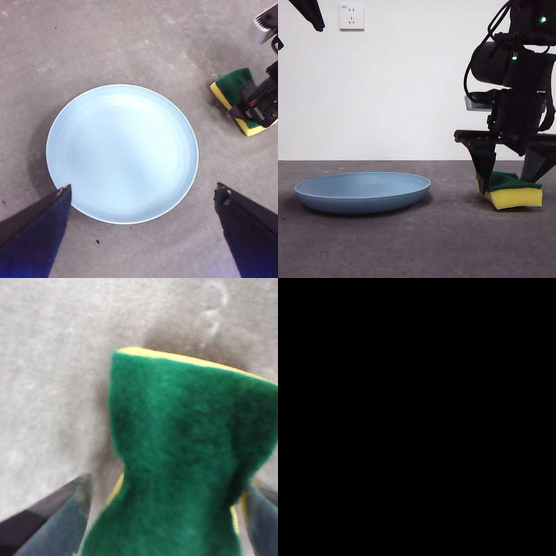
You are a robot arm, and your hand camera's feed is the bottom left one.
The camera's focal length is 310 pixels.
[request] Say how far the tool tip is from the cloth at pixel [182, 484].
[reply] 2.1cm
